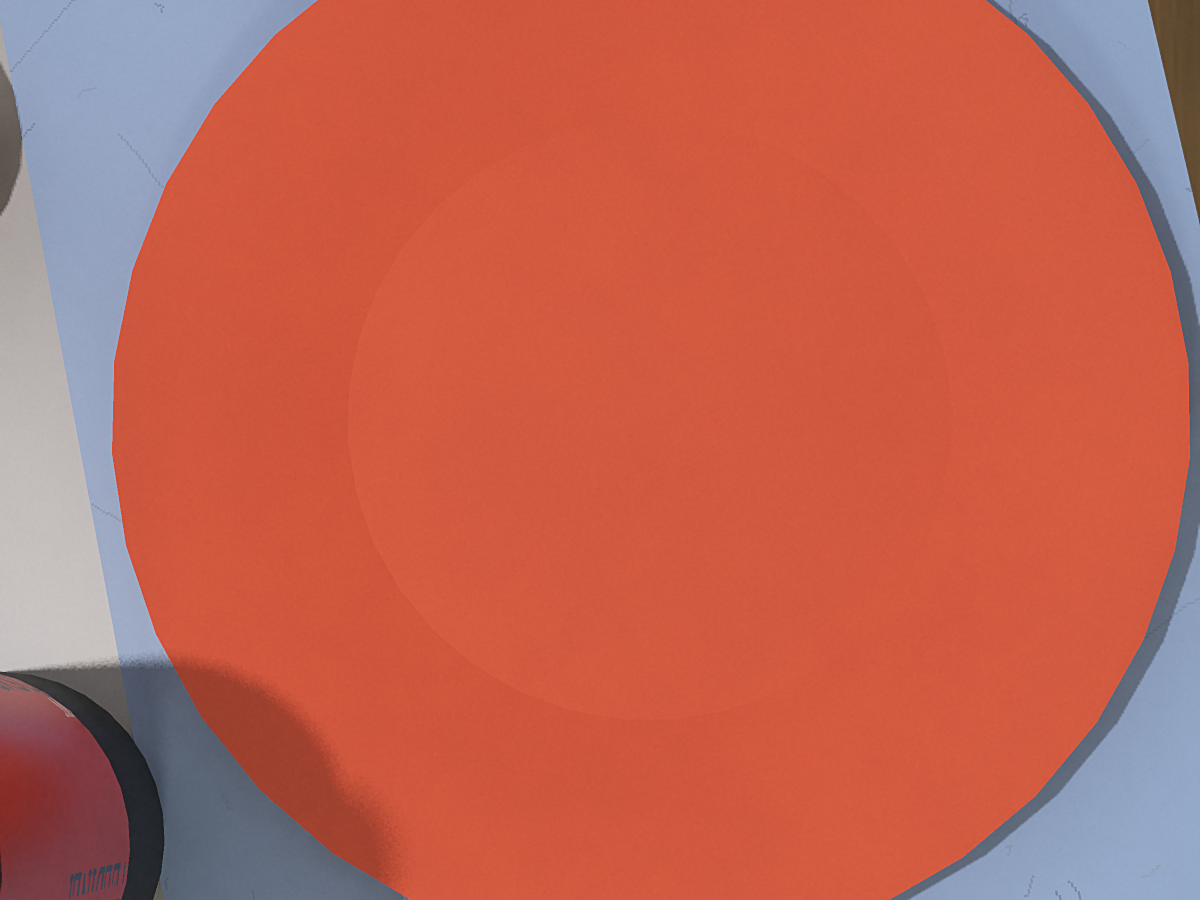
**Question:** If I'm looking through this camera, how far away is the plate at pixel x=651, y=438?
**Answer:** 614 mm

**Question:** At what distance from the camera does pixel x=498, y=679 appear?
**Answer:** 609 mm

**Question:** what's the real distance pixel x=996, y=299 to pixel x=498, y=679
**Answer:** 141 mm

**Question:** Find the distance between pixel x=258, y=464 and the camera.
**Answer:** 609 mm

